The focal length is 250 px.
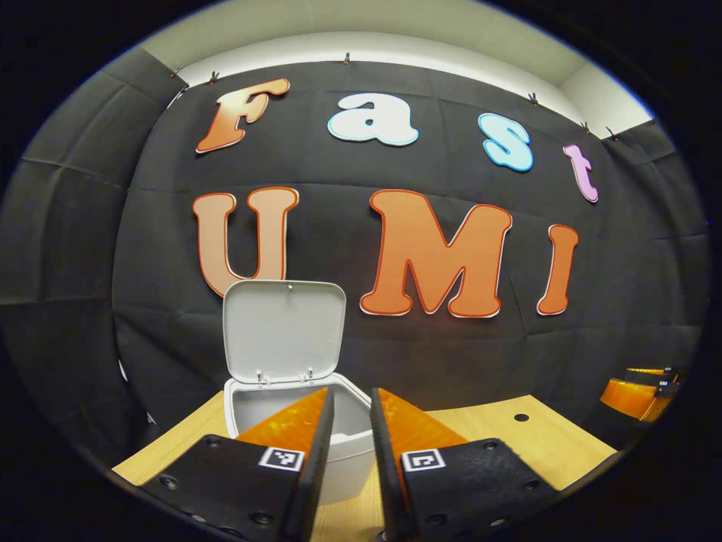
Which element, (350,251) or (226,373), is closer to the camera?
(350,251)

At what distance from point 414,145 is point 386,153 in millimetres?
82

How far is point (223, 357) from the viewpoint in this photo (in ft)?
2.01

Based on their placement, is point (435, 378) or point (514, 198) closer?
point (514, 198)

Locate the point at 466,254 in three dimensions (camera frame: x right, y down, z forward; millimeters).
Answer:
(257, -46, 545)

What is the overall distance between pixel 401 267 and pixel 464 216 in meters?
0.22

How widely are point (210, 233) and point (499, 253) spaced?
2.487ft

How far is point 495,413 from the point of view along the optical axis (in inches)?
23.23

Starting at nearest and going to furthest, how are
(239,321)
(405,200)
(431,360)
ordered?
(239,321) → (405,200) → (431,360)

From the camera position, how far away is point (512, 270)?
1.837 feet

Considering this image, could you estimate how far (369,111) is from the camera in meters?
0.52

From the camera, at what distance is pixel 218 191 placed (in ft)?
1.75

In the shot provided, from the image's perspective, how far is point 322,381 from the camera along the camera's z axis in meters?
0.41

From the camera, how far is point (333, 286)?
415mm

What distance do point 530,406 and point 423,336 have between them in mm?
594

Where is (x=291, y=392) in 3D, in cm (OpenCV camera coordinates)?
(-12.9, 25.9, 38.7)

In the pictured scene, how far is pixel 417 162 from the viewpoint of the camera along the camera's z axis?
0.53 metres
